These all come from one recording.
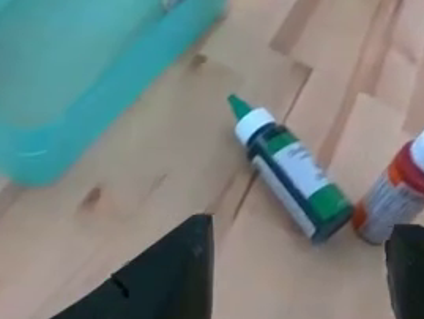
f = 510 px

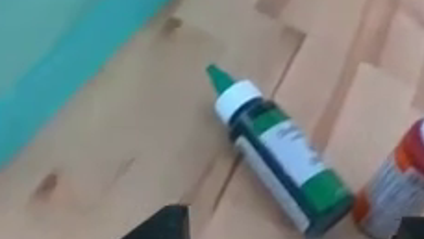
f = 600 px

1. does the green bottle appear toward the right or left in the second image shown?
right
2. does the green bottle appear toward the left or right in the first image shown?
right
